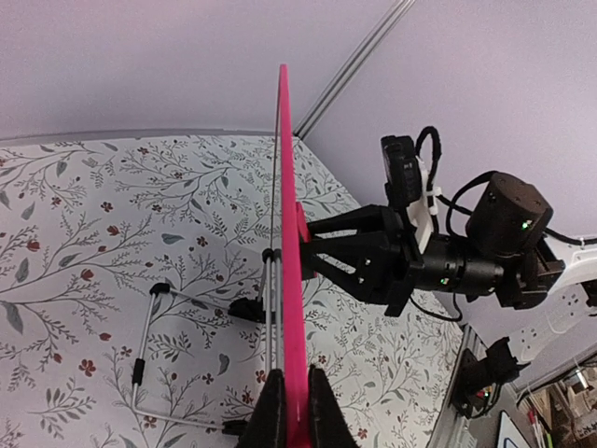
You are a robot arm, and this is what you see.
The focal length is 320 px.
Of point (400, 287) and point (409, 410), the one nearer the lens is point (400, 287).
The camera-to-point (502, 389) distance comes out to 635 millimeters.
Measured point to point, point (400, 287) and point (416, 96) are 654 millimeters apart.
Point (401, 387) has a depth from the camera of 458 millimeters.
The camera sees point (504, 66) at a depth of 589 millimeters.
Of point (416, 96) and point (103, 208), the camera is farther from point (416, 96).
